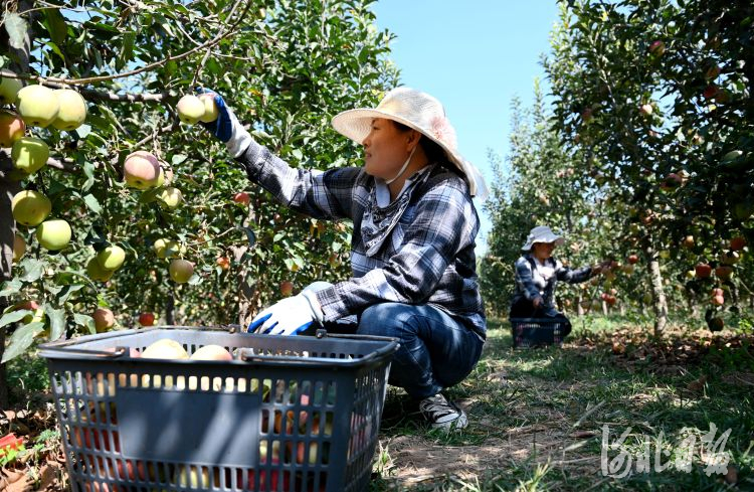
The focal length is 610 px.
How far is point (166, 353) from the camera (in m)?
1.510
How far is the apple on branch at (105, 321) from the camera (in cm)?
212.5
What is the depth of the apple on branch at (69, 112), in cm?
160.0
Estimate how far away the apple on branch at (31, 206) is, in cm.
172.3
